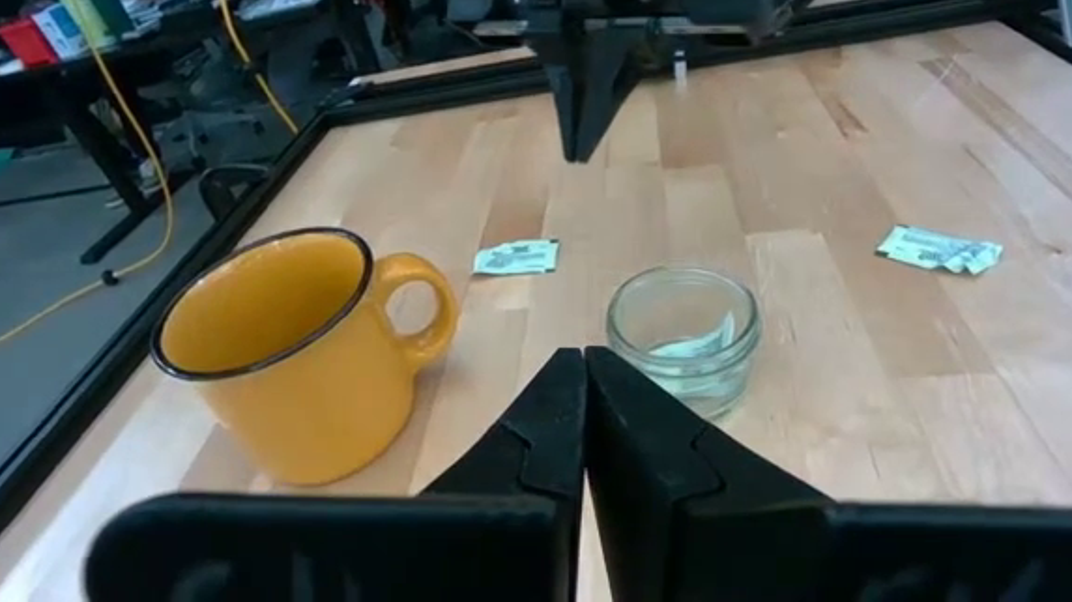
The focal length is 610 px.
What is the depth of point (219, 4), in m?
1.94
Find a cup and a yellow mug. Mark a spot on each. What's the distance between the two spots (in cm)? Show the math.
Cup: pixel (683, 318), depth ≈ 32.6 cm
Yellow mug: pixel (289, 402), depth ≈ 27.9 cm
Difference in the image plane ≈ 19.8 cm
Depth difference = 32.6 - 27.9 = 4.7 cm
Total distance = √(difference in the image plane² + depth difference²) = √(19.8² + 4.7²) = 20.4 cm
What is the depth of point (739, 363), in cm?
28.0
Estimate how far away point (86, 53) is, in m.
2.05
